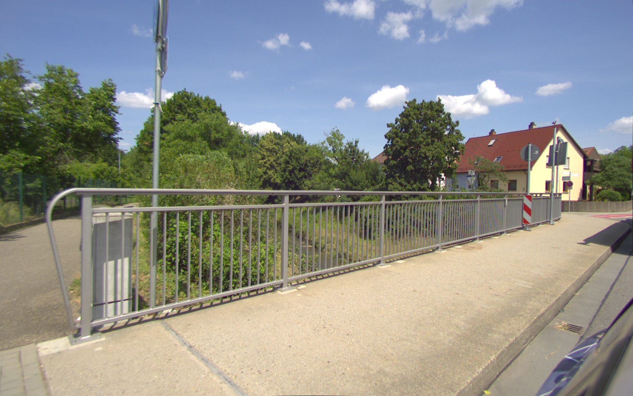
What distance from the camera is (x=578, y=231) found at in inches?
443

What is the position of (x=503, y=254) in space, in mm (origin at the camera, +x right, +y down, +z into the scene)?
(4118, 1250, 7051)

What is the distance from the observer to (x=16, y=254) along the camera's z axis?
684cm

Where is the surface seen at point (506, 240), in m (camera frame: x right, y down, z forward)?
(5.31, 1.22, 8.93)

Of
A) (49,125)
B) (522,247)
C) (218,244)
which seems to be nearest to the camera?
(218,244)

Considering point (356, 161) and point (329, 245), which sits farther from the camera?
point (356, 161)

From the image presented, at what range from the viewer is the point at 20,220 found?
1171 centimetres

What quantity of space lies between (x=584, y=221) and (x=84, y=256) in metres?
18.9

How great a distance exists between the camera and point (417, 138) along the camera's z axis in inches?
1273

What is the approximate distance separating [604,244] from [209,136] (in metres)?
33.0

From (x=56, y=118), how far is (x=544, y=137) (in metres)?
43.6

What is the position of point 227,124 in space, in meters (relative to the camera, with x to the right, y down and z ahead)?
(-8.81, -7.00, 33.99)

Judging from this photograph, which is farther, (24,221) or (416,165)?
(416,165)

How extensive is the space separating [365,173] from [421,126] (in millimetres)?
10011

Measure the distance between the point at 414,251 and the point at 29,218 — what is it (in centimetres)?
2490

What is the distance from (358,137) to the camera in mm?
48229

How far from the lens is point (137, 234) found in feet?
10.7

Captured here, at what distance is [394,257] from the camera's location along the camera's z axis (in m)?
24.7

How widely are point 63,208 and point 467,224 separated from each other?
2210cm

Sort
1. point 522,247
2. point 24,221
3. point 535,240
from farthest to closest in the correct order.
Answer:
point 24,221, point 535,240, point 522,247

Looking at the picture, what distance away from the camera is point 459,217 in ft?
26.5

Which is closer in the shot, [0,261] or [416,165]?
[0,261]

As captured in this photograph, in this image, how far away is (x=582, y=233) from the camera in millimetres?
10684
